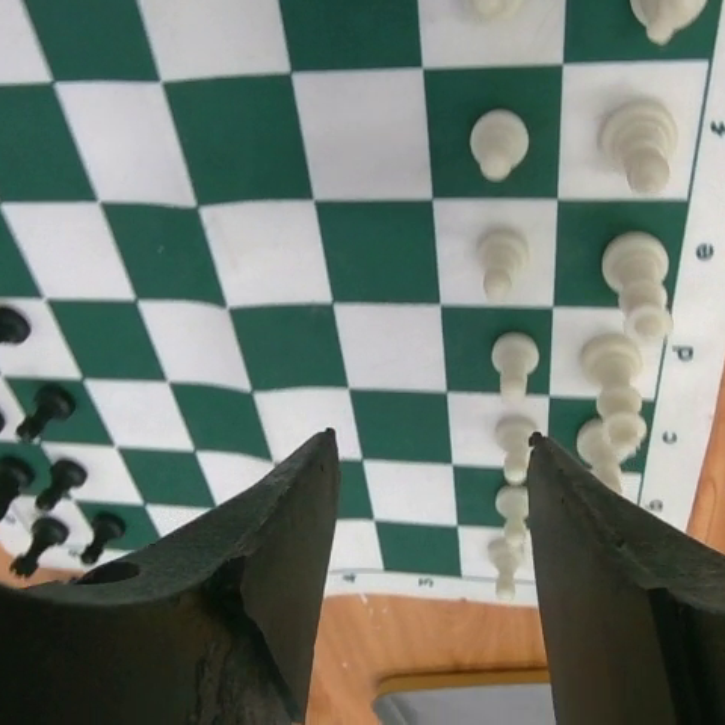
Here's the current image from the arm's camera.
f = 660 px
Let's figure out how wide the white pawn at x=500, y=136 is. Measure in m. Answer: 0.015m
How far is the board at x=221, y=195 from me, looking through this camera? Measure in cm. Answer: 20.4cm
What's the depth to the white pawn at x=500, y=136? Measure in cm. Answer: 17.7cm
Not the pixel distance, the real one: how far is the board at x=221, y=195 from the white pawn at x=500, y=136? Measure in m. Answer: 0.090m
